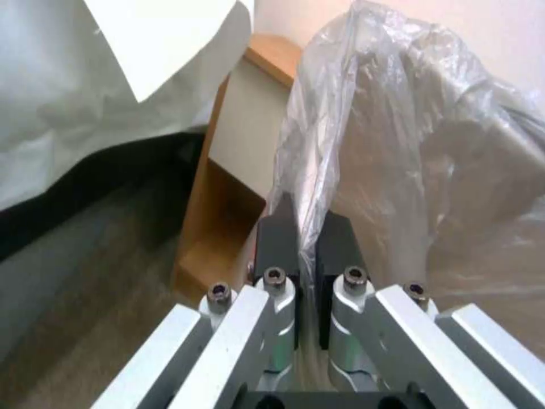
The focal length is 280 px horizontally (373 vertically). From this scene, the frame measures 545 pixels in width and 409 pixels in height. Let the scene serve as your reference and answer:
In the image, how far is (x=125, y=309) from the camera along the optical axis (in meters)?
0.559

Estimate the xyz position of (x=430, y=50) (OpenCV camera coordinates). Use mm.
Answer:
(73, -54, 128)

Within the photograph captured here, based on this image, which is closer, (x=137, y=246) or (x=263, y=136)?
(x=263, y=136)

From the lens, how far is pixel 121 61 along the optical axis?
6.63 inches

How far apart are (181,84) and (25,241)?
0.246 metres

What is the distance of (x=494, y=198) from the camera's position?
158 mm

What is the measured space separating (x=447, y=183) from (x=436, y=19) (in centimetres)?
60.3

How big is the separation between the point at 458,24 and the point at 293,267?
718 millimetres

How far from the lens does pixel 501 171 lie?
0.149m

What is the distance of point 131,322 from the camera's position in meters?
0.549

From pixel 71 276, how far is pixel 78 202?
8.52 inches

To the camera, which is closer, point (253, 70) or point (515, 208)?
point (515, 208)

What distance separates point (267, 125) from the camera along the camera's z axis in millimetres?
441

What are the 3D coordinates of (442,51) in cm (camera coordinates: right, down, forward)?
(7.9, -5.4, 12.9)

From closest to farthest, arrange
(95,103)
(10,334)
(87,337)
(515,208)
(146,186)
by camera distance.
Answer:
(515,208), (95,103), (10,334), (87,337), (146,186)

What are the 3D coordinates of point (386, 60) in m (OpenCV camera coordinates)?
(0.053, -0.050, 0.129)

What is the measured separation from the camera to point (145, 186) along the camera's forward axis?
80.1cm

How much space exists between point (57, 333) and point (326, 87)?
0.575 meters

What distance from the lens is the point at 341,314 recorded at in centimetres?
9.1

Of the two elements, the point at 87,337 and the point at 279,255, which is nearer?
the point at 279,255

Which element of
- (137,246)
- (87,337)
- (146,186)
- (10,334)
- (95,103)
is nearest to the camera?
(95,103)

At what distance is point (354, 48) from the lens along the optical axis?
120mm

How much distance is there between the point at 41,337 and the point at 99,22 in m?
0.481
